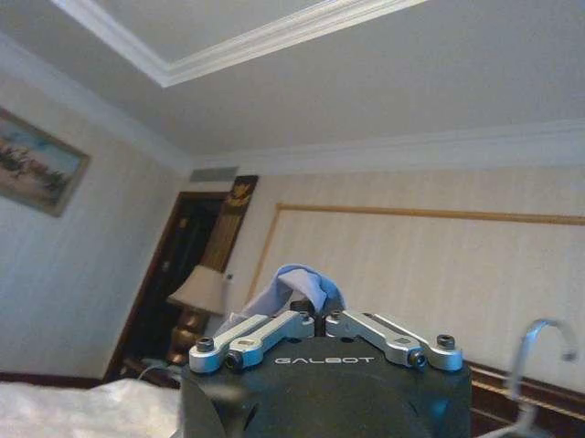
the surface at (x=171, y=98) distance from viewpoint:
287 centimeters
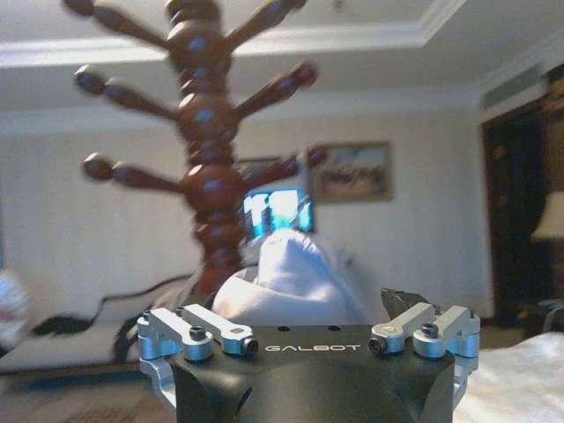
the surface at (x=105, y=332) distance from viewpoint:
298 centimeters
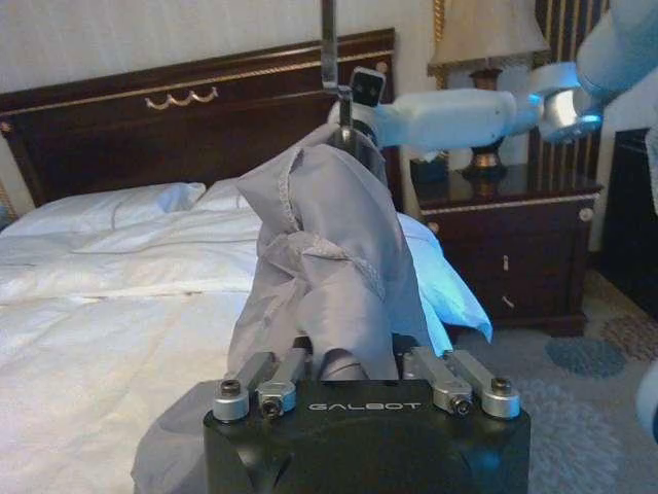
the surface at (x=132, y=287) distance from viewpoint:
101 centimeters
